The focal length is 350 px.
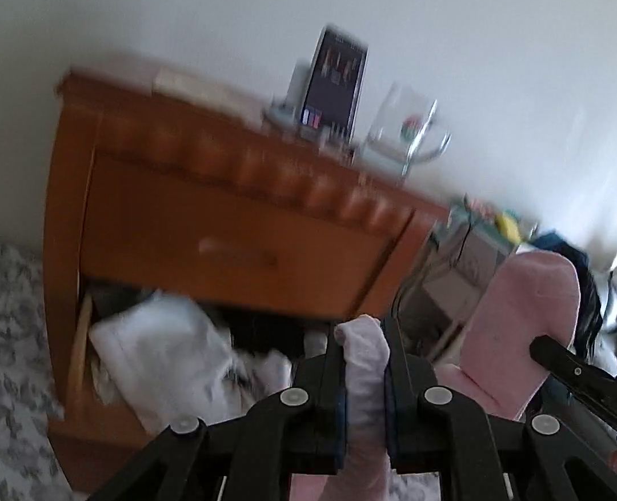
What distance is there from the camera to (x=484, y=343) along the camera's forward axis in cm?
22.1

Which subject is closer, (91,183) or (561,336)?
(561,336)

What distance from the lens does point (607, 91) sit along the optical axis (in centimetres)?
90.1

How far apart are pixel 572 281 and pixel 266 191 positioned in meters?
0.295

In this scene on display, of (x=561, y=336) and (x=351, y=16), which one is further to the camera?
(x=351, y=16)

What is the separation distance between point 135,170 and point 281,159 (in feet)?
0.483

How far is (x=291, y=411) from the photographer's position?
7.4cm

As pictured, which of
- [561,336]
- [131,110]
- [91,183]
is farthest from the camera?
[91,183]

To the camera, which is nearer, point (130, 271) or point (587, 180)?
point (130, 271)

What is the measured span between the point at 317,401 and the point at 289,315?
0.512 meters

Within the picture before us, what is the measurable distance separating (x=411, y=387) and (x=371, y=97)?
0.749m

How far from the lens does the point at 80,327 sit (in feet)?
1.062

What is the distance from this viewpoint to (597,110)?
0.938m

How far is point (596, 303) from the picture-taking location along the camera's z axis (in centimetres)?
84.1

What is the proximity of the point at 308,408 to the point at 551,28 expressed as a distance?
1.191 metres

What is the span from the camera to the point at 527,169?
98.1cm

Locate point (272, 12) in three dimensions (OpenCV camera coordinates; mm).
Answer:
(-85, -455, 563)

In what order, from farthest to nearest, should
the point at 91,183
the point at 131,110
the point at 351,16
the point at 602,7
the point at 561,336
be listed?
the point at 602,7 > the point at 351,16 > the point at 91,183 > the point at 131,110 > the point at 561,336

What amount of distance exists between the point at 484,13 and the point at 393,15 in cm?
27.3

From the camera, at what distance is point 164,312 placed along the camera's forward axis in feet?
1.317

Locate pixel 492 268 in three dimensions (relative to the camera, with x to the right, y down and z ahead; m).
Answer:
(0.458, 0.048, 0.789)

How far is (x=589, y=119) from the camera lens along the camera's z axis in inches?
37.40

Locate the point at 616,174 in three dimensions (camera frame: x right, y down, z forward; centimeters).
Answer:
(150.6, -37.3, 120.1)
